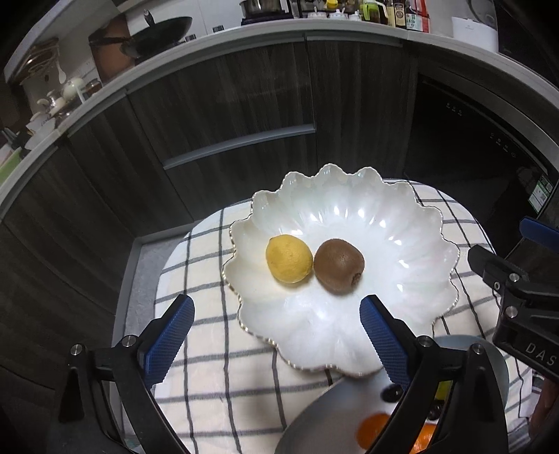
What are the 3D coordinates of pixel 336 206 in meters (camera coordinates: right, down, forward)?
(0.094, -0.049, 0.331)

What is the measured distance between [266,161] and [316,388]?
0.76 m

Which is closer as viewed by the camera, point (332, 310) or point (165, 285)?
point (332, 310)

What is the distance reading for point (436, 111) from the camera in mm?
481

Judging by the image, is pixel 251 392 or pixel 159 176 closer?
pixel 251 392

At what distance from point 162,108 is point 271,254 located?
0.65 m

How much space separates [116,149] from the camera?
0.61m

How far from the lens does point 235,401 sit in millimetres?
198

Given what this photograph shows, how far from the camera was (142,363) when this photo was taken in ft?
0.18

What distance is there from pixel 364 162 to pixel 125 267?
124.3 cm

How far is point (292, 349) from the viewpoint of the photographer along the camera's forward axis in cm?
19.2

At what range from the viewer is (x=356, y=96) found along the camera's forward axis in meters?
0.60

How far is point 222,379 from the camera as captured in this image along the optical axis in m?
0.22

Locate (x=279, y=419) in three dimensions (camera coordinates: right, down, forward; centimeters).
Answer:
(0.3, 20.8, 18.0)

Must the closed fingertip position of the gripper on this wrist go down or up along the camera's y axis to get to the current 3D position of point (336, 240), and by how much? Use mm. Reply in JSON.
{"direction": "up", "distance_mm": 31}

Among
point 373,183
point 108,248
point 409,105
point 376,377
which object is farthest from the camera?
point 108,248

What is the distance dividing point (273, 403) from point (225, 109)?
0.76 meters

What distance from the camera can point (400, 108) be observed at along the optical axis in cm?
63.0

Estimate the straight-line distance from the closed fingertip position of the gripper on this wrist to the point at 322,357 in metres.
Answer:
0.11

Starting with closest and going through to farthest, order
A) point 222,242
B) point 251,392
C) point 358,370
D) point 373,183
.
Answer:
point 358,370 < point 251,392 < point 373,183 < point 222,242

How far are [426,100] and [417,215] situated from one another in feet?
1.99

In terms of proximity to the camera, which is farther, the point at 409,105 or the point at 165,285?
the point at 409,105

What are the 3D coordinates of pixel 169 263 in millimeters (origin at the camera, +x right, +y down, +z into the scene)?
(-190, 45, 344)

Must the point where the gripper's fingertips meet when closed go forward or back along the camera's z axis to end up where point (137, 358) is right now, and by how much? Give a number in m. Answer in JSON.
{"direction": "back", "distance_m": 0.074}

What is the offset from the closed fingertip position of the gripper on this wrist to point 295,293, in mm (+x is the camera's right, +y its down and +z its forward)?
(24, 38, 141)

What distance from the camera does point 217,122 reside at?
63.9 centimetres

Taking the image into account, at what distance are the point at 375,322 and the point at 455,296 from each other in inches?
6.42
